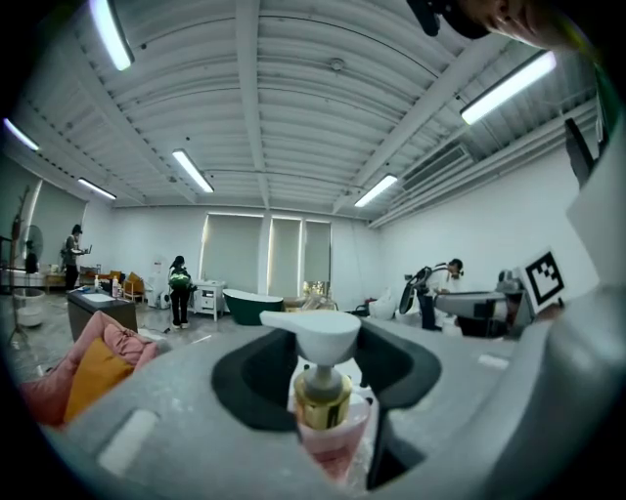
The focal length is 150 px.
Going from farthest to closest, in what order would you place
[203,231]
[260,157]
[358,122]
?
[203,231]
[260,157]
[358,122]

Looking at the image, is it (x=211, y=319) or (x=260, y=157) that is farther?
(x=211, y=319)

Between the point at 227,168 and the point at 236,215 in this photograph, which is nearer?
the point at 227,168

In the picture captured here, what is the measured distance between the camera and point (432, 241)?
333.0cm

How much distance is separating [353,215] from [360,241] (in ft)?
3.317

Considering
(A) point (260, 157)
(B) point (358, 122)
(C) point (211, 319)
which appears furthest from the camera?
(C) point (211, 319)

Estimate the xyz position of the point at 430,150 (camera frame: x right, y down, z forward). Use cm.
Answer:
(195.4, -170.5, 197.1)

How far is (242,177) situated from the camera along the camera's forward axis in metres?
3.203

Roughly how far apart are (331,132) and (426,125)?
1.547 m

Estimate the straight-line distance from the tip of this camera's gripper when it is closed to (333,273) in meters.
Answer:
4.907

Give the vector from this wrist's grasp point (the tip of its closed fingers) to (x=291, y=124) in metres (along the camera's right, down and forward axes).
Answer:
(-0.445, -1.961, 1.778)

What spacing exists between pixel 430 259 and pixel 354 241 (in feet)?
8.510

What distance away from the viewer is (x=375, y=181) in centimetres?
333.5

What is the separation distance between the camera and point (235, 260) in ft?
13.981

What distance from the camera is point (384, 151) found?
2133 mm

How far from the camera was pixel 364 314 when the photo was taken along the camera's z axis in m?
4.401

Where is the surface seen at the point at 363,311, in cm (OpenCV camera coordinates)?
(142.9, 212.6, 456.5)

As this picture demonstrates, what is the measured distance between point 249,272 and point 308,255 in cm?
198.1

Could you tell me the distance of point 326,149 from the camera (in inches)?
97.29

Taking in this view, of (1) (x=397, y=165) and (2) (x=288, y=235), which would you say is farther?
(2) (x=288, y=235)

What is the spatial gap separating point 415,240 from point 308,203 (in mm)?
3495

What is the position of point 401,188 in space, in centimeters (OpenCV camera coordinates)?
(221.6, -158.9, 359.0)

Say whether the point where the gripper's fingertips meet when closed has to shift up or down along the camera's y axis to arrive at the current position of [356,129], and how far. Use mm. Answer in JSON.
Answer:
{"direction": "up", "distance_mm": 1951}

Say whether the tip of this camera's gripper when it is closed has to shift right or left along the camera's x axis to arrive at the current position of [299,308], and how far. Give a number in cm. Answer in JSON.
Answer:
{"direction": "left", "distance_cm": 49.5}

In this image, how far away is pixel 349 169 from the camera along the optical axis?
9.990 feet

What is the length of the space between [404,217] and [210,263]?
249.17 inches

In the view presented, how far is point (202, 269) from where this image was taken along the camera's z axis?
3926mm
